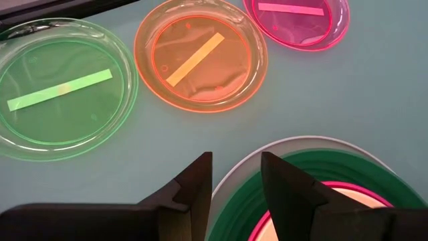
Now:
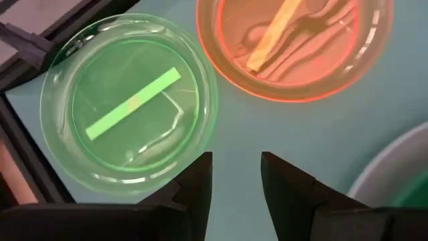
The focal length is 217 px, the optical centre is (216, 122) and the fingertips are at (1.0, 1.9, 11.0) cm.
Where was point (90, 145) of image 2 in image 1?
[7, 115]
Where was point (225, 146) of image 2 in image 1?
[134, 139]
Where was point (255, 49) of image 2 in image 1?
[175, 71]
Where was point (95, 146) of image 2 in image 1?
[12, 117]
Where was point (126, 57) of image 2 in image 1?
[67, 51]
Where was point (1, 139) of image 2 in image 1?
out of view
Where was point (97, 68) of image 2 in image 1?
[36, 55]
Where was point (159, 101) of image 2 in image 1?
[88, 91]
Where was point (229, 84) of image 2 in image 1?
[149, 91]
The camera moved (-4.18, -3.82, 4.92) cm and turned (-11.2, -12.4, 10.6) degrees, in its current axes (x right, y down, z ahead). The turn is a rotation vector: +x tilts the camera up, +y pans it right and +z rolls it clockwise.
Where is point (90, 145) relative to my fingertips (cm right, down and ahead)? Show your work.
Match in image 1: (7, 115)
Lens distortion: small
Without the rotation = (7, 115) rotated by (11.2, 12.4, -10.6) degrees = (80, 106)
Shift in y = 106 - 145 = -39 px
Pixels from centre = 106 - 122 = -16 px
Depth = (focal length * move down - pixels from centre * move ahead) / shift = (217 * (-3.82) - (-16) * 4.92) / (-39) = (-828.94 - (-78.72)) / (-39) = -750.22 / (-39) = 19.2 cm
Right of the camera = (x - centre x) * depth / focal length = (90 - 216) * 19.2 / 217 = -11.1 cm
Down from the camera = (y - centre y) * depth / focal length = (145 - 122) * 19.2 / 217 = 2.0 cm
Offset = (right, down, depth) - fingertips = (-11.1, 2.0, 19.2) - (1.0, 1.9, 11.0) = (-12.1, 0.1, 8.2) cm
Between the fingers? no
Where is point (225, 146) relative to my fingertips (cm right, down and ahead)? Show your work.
Match in image 1: (134, 139)
Lens distortion: small
Without the rotation = (134, 139) rotated by (11.2, 12.4, -10.6) degrees = (185, 107)
Shift in x = 185 - 225 = -40 px
Pixels from centre = 185 - 216 = -31 px
Depth = (focal length * move right - pixels from centre * move ahead) / shift = (217 * (-4.18) - (-31) * 4.92) / (-40) = (-907.06 - (-152.52)) / (-40) = -754.54 / (-40) = 18.9 cm
Right of the camera = (x - centre x) * depth / focal length = (225 - 216) * 18.9 / 217 = 0.8 cm
Down from the camera = (y - centre y) * depth / focal length = (146 - 122) * 18.9 / 217 = 2.1 cm
Offset = (right, down, depth) - fingertips = (0.8, 2.1, 18.9) - (1.0, 1.9, 11.0) = (-0.2, 0.2, 7.9) cm
Between the fingers? no
